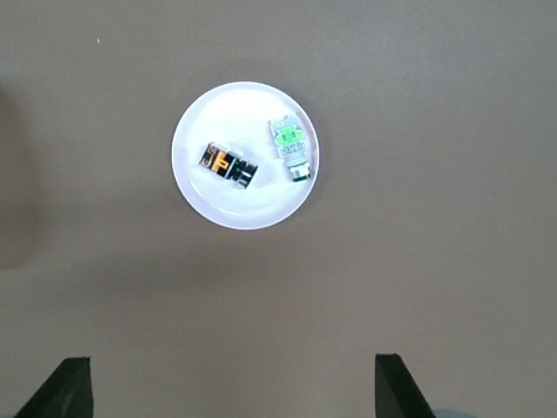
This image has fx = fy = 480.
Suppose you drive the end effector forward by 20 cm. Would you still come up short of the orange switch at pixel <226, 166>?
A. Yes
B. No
A
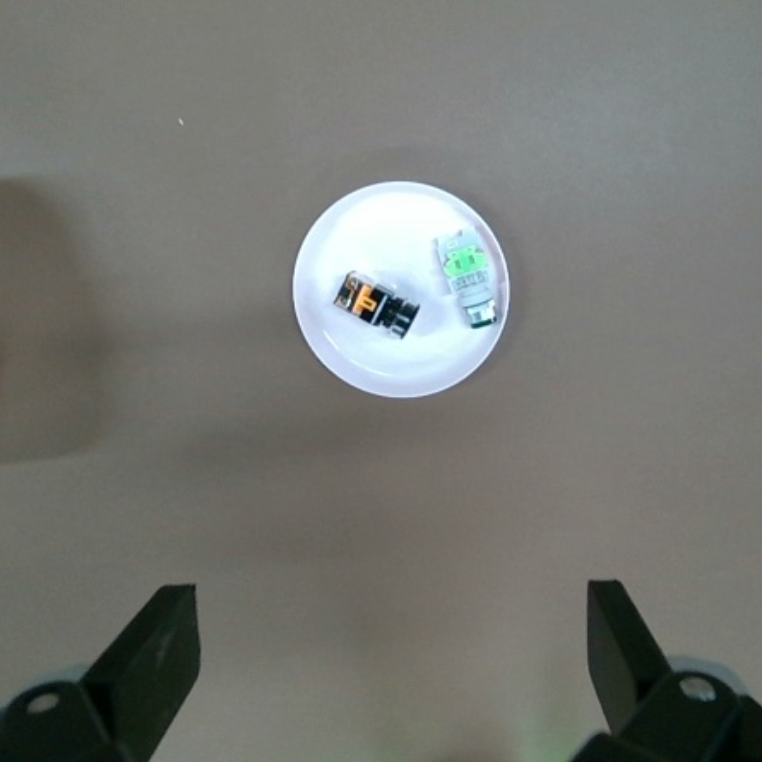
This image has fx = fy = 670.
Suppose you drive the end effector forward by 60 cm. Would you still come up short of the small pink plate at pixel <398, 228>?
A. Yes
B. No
B
